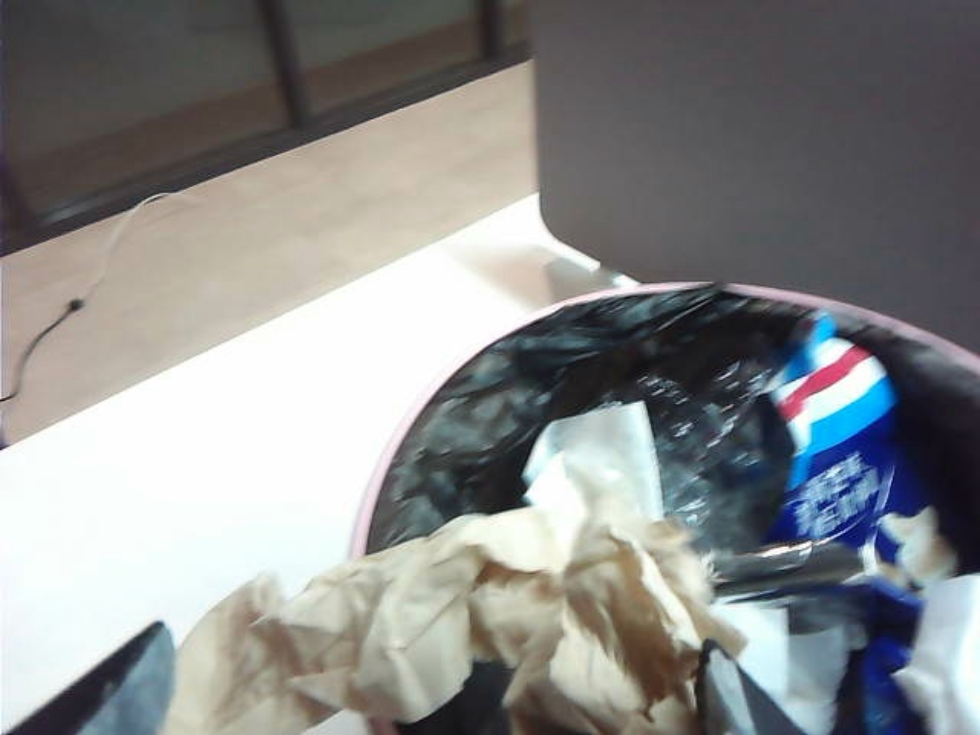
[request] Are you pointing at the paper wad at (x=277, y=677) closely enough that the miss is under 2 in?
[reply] No
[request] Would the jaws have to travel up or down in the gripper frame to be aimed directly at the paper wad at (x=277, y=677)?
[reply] It's down in the gripper's frame.
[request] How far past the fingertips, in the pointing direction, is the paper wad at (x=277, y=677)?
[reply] The paper wad at (x=277, y=677) is 53 mm ahead.
